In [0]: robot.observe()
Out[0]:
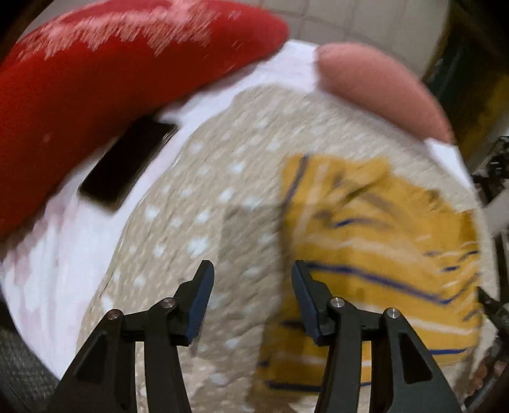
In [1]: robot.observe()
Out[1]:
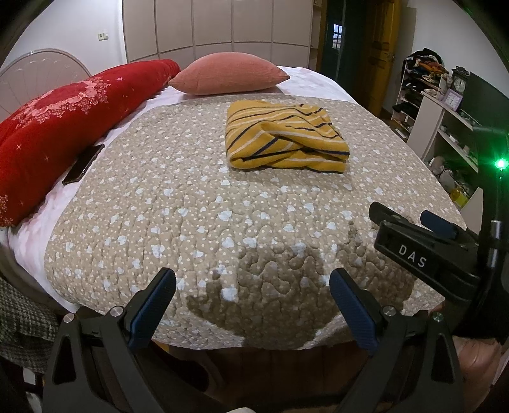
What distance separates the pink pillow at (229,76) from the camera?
54 centimetres
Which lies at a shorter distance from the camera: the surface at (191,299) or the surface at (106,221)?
The surface at (191,299)
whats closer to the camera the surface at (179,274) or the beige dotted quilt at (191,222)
The surface at (179,274)
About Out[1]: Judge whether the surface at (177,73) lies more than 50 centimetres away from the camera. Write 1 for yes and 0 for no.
1
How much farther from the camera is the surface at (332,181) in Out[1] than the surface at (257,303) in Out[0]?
16 centimetres
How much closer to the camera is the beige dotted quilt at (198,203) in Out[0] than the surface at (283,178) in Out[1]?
11 centimetres
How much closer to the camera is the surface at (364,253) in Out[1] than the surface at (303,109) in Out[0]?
8 centimetres
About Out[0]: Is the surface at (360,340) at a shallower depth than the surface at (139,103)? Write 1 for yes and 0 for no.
1
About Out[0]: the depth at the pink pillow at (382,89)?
29 centimetres
